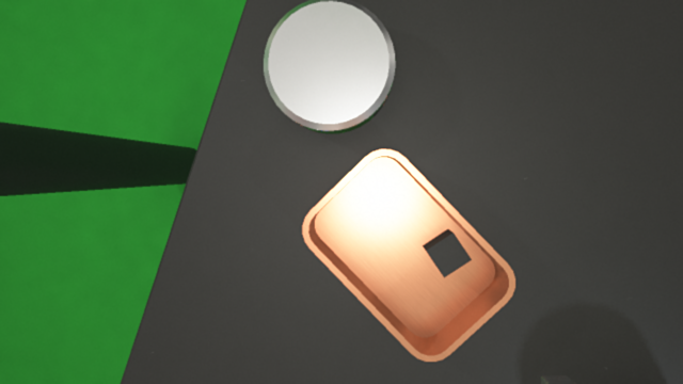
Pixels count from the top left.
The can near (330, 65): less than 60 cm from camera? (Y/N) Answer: Y
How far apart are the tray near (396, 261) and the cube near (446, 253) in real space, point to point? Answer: Approx. 4.0 cm
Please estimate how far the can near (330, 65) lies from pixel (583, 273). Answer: Approx. 22.5 cm
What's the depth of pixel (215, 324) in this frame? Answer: Approx. 35.0 cm
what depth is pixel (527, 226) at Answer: Approx. 33.3 cm
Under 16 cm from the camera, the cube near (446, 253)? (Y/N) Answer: N
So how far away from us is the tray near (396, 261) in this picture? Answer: Approx. 33.7 cm
